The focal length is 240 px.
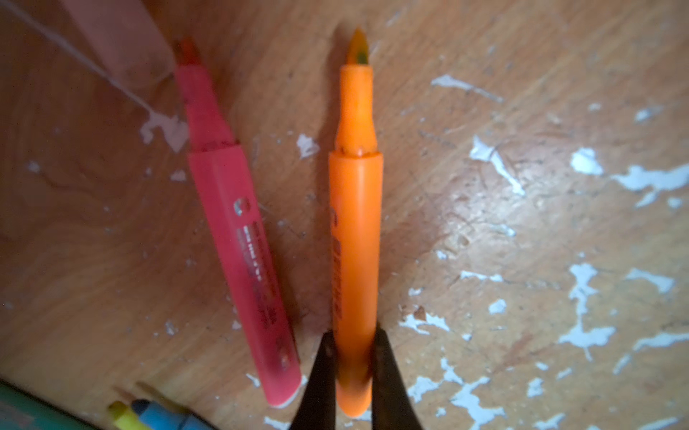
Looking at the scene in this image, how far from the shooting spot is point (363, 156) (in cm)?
6.1

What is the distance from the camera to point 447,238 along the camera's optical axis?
81 millimetres

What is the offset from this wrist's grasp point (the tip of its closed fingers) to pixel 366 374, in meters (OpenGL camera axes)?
(0.006, 0.004, 0.022)

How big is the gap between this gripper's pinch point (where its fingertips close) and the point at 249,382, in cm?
6.0

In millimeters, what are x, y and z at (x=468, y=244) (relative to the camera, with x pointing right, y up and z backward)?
(39, -12, -81)

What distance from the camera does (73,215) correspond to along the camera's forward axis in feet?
0.302

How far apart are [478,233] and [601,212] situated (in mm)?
36

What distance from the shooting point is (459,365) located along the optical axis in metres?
0.100

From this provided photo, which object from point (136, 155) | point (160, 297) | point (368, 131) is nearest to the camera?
point (368, 131)

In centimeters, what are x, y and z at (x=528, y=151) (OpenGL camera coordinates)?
(5.1, 1.5, -6.9)

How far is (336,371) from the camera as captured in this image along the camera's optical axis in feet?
0.258

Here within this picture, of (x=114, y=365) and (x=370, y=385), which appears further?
(x=114, y=365)

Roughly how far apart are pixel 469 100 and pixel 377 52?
0.028m

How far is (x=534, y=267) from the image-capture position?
0.081 metres

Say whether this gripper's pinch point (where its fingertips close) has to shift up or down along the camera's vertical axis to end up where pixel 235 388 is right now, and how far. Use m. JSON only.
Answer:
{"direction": "down", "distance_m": 0.033}

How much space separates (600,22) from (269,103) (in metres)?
0.086

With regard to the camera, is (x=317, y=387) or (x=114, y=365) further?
(x=114, y=365)

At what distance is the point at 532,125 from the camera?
6.7 centimetres

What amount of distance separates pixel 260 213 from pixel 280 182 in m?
0.013

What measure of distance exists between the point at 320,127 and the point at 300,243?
3.8 centimetres

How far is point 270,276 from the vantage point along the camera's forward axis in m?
0.084

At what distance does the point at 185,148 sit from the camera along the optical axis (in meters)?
0.079

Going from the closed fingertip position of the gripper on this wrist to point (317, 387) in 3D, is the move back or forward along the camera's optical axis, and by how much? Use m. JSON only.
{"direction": "back", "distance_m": 0.029}

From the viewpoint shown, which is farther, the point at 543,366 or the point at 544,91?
the point at 543,366

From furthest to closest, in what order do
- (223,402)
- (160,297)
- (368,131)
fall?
(223,402)
(160,297)
(368,131)

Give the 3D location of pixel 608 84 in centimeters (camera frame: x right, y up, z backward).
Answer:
(6.6, 2.9, -6.2)

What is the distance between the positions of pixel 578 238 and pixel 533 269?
1.6 centimetres
